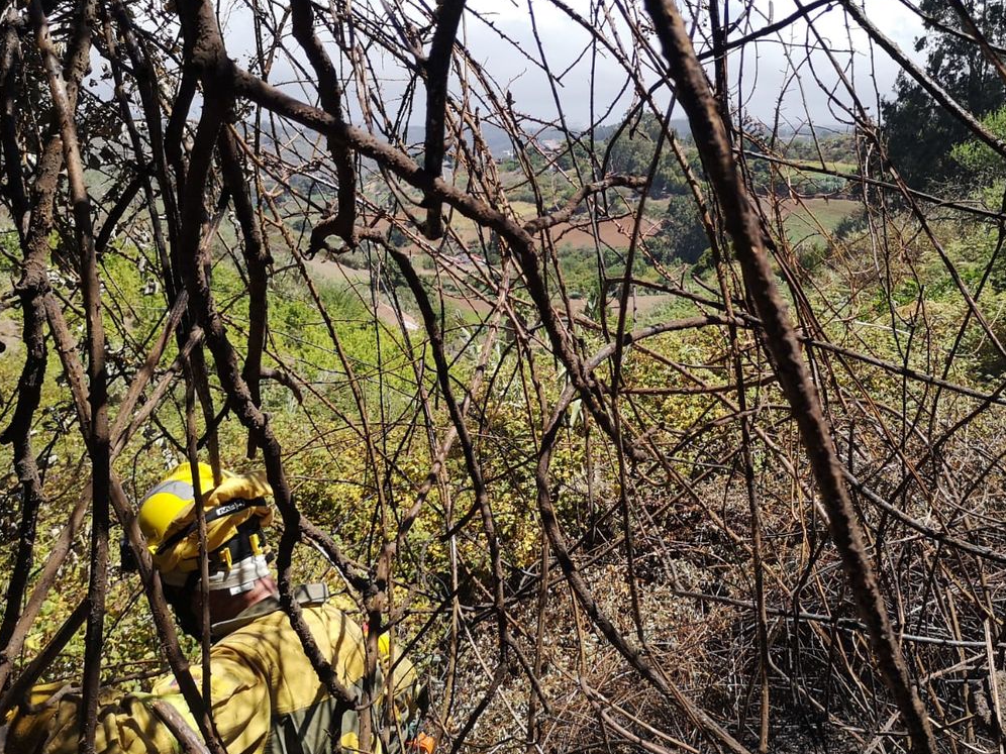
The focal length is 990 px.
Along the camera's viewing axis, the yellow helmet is 6.1 feet out.
